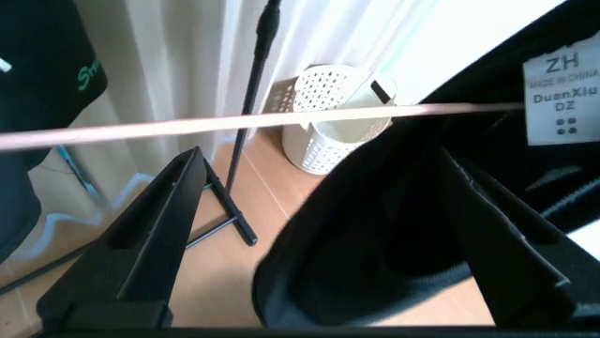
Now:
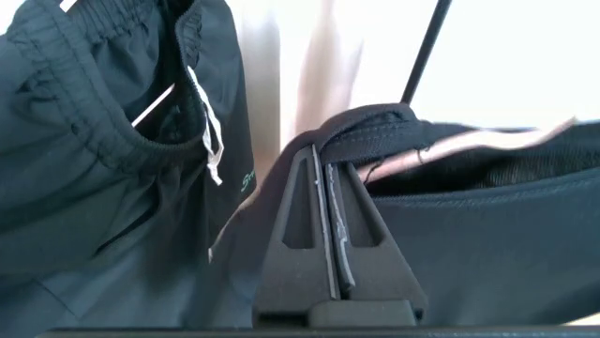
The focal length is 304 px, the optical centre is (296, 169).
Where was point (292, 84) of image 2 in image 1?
out of view
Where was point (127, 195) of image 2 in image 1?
out of view
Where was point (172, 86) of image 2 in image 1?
out of view
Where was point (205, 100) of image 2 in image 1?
out of view
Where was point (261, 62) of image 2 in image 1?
out of view
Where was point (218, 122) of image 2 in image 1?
out of view
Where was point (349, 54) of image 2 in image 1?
out of view
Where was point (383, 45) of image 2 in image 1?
out of view
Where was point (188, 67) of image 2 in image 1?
out of view
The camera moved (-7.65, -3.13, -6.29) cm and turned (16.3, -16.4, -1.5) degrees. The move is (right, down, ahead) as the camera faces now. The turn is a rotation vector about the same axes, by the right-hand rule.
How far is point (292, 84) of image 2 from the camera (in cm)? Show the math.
Same point in image 1: out of view, so can't triangulate
Estimated depth ≈ 66.1 cm
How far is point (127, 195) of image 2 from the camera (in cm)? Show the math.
Same point in image 1: out of view, so can't triangulate
Estimated depth ≈ 25.5 cm
